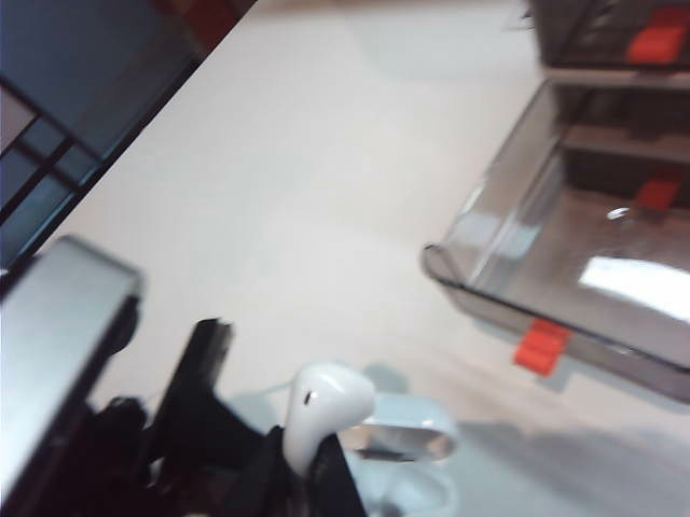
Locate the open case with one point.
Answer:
(405, 442)

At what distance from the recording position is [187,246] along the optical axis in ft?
1.712

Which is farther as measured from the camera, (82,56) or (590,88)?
(82,56)

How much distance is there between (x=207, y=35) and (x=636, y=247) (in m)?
2.757

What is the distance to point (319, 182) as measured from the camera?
1.552ft

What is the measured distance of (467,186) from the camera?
381mm

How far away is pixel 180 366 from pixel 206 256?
30.7 cm

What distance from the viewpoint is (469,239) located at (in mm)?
255

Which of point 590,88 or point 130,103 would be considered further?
point 130,103

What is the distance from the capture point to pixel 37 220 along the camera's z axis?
251.8cm

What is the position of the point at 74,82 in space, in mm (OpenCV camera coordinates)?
(-1459, -923, 2600)

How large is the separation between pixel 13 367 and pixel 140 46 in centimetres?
314.9

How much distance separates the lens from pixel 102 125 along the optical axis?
2.755 metres

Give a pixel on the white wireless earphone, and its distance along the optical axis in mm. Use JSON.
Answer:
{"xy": [322, 409], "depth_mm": 90}

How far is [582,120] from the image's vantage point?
0.284 metres

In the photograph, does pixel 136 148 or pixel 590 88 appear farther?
pixel 136 148

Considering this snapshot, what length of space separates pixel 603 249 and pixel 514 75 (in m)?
0.196

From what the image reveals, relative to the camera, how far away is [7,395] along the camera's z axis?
0.289 ft

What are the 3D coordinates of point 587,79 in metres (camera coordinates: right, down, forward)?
(0.116, -0.087, 0.242)
